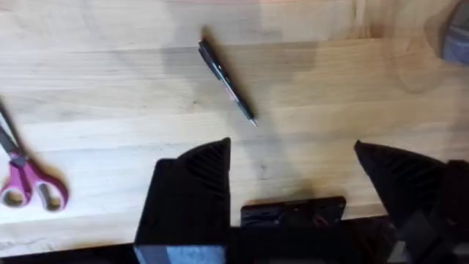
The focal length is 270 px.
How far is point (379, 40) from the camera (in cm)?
35.6
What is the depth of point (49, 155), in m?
0.382
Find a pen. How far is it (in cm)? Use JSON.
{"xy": [206, 50], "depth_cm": 32.7}
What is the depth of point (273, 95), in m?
0.378
